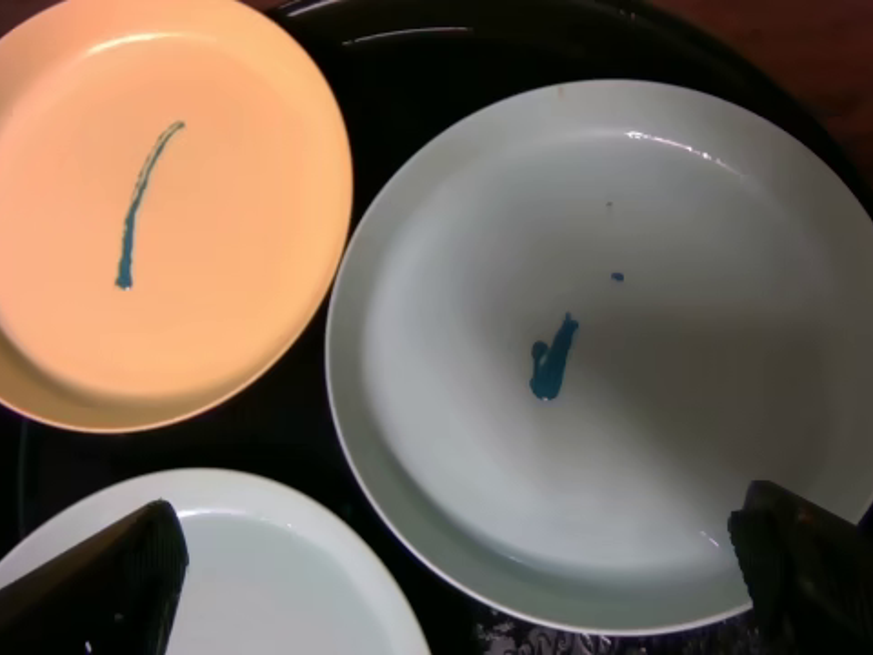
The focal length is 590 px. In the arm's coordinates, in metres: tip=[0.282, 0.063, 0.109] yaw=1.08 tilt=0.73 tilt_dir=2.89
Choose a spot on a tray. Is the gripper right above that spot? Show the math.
Tray: pixel (422, 60)
Spot straight below the gripper: (512, 516)
Offset right in the image ≈ -0.033 m
Offset up in the image ≈ 0.187 m
Image right, in the arm's axes = (cos(yaw), sin(yaw)) = (cos(1.08), sin(1.08)) = (0.471, 0.882)
Image up, in the arm's axes = (-sin(yaw), cos(yaw)) = (-0.882, 0.471)
Move = offset right * image right + offset up * image up = -0.033 * (0.471, 0.882) + 0.187 * (-0.882, 0.471) = (-0.180, 0.059) m
Target = tip + move = (0.282, 0.063) + (-0.180, 0.059) = (0.102, 0.122) m
Distance to move = sqrt((-0.180)^2 + 0.059^2) = 0.189 m
Lined up (within 0.02 m)? 0.189 >= 0.02, so no
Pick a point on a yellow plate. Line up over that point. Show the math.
Yellow plate: pixel (131, 188)
Spot straight below the gripper: (512, 516)
Offset right in the image ≈ -0.157 m
Offset up in the image ≈ 0.132 m
Image right, in the arm's axes = (cos(yaw), sin(yaw)) = (cos(1.08), sin(1.08)) = (0.471, 0.882)
Image up, in the arm's axes = (-sin(yaw), cos(yaw)) = (-0.882, 0.471)
Move = offset right * image right + offset up * image up = -0.157 * (0.471, 0.882) + 0.132 * (-0.882, 0.471) = (-0.190, -0.076) m
Target = tip + move = (0.282, 0.063) + (-0.190, -0.076) = (0.092, -0.013) m
Distance to move = sqrt((-0.190)^2 + (-0.076)^2) = 0.205 m
Lined up before moving (within 0.02 m)? 0.205 >= 0.02, so no
